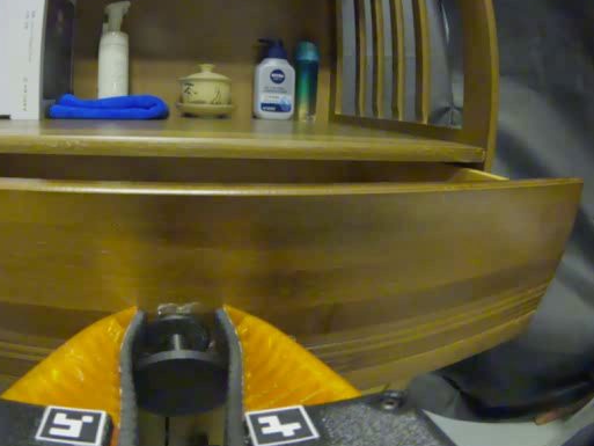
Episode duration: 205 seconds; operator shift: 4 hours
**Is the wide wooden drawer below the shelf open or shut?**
Partly open

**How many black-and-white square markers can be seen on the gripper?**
There are two square markers.

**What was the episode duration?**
205 seconds

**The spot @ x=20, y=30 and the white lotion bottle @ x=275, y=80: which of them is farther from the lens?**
The white lotion bottle.

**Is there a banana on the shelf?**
No

